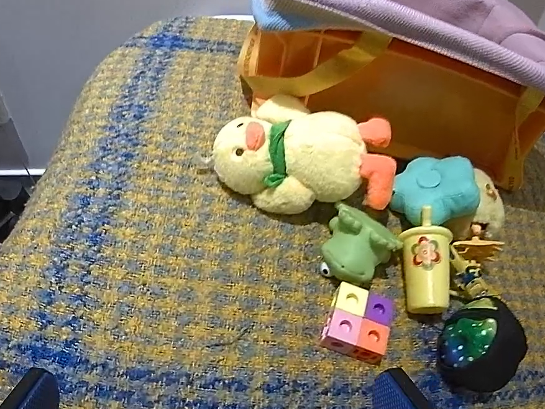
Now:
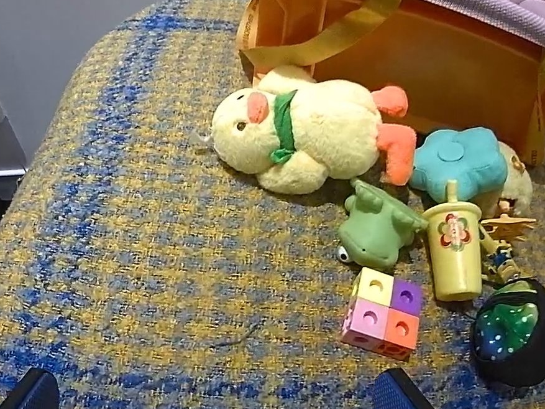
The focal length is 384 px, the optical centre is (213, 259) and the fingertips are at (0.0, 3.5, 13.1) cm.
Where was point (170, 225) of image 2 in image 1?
[173, 237]
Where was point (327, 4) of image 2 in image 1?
[322, 42]
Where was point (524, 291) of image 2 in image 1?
[486, 307]
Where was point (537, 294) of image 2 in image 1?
[497, 310]
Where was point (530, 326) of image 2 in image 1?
[488, 339]
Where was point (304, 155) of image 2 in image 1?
[294, 181]
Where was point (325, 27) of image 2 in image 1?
[320, 63]
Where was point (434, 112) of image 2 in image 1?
[418, 140]
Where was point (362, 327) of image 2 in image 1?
[338, 334]
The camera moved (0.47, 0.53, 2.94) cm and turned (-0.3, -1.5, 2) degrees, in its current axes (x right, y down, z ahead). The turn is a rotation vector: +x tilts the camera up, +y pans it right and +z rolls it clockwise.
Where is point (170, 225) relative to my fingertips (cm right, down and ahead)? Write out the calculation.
Match in image 1: (173, 237)
Lens distortion: small
With the camera's turn undone = (173, 237) rotated by (0.3, 1.5, -2) degrees = (182, 236)
Parallax in x = 182 - 170 = 12 px
Pixels from centre = 182 - 213 = -31 px
Depth = (focal length * move right - pixels from centre * move ahead) / parallax = (384 * 0.47 - (-31) * 2.94) / 12 = (180.48 - (-91.14)) / 12 = 271.62 / 12 = 22.6 cm
Right of the camera = (x - centre x) * depth / focal length = (170 - 213) * 22.6 / 384 = -2.5 cm
Down from the camera = (y - centre y) * depth / focal length = (225 - 259) * 22.6 / 384 = -2.0 cm
From the fingertips = (right, down, depth) - fingertips = (-2.5, -2.0, 22.6) - (0.0, 3.5, 13.1) = (-2.5, -5.5, 9.5) cm
Between the fingers? no
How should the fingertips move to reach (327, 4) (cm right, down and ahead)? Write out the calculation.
Match in image 1: (322, 42)
Lens distortion: too large to triangulate
Estimated depth ≈ 19.1 cm
Right of the camera ≈ 7.0 cm
Down from the camera ≈ -15.8 cm
From the fingertips = (right, down, depth) - fingertips = (7.0, -15.8, 19.1) - (0.0, 3.5, 13.1) = (7.0, -19.3, 6.0) cm
Between the fingers? no
